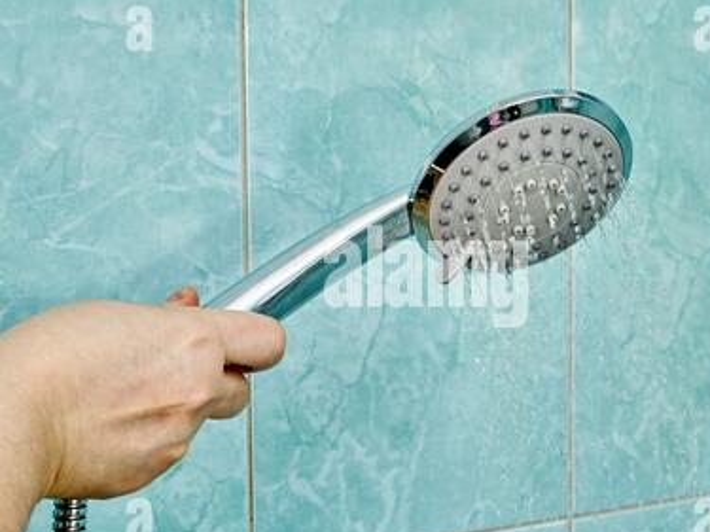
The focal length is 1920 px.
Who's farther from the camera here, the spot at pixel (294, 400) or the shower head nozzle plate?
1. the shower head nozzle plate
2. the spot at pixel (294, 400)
2.
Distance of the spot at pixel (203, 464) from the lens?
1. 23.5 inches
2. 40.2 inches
2.
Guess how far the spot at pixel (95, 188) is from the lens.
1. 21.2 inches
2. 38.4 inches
2.
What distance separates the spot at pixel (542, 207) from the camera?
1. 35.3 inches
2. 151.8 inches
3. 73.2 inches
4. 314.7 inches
1.
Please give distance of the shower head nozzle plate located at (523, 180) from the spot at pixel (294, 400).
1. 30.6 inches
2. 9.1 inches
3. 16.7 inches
2.
